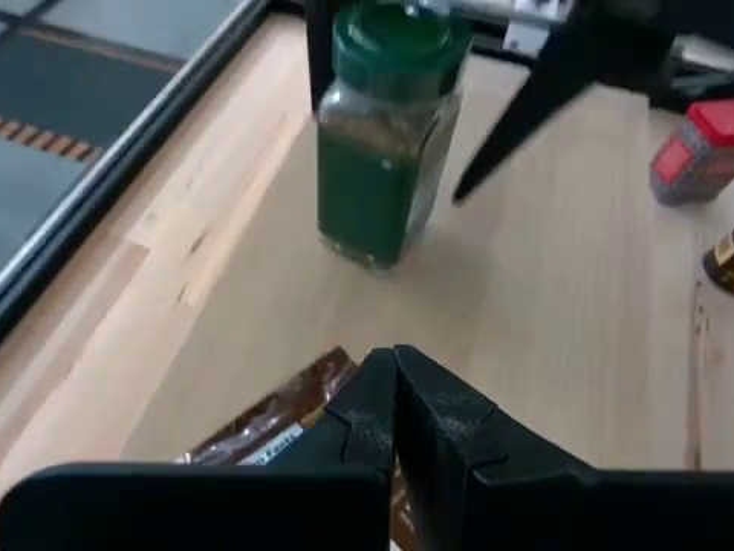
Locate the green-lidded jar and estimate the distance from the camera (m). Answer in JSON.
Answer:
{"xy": [376, 169], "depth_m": 0.178}

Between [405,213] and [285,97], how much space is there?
379 mm

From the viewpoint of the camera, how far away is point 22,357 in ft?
1.134

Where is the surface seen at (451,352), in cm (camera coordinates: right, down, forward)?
(3.6, 3.3, 21.5)

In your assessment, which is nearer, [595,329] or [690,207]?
[595,329]

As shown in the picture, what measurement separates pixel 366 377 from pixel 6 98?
2.083 m

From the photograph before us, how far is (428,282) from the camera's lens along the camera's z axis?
23.4cm

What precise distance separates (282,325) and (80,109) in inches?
70.76

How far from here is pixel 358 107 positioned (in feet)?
0.537

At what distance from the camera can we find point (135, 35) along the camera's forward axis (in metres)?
1.888

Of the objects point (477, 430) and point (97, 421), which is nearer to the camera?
point (477, 430)

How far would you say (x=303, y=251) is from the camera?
239mm

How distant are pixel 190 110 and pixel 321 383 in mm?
404

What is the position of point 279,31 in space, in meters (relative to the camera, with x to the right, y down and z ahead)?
(-0.106, -0.292, 0.588)

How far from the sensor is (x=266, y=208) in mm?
251

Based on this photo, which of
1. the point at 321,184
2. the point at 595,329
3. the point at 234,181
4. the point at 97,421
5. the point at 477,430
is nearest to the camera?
the point at 477,430

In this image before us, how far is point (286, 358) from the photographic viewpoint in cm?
20.7

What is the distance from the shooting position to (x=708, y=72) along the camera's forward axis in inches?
22.45
